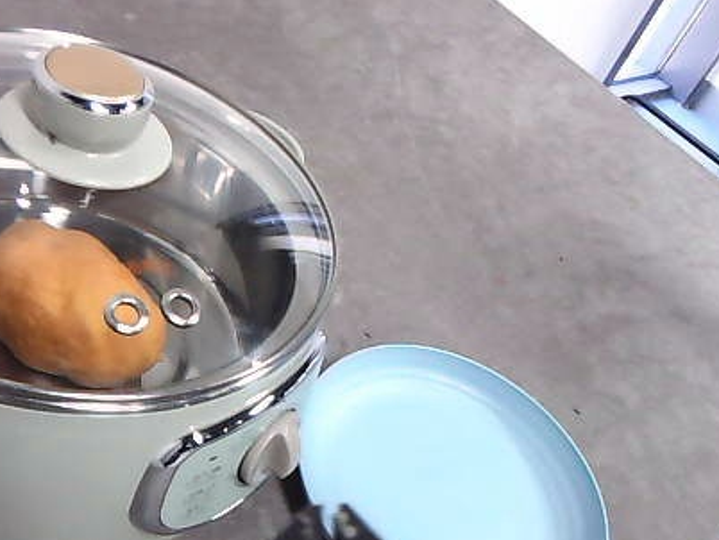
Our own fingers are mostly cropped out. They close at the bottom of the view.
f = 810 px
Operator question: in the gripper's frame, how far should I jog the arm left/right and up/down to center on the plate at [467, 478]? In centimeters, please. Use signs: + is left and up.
(-8.7, -16.9)
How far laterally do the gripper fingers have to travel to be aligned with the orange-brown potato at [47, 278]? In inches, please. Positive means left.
4.8
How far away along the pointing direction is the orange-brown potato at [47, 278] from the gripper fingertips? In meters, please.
0.234
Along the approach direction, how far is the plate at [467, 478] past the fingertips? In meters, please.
0.333
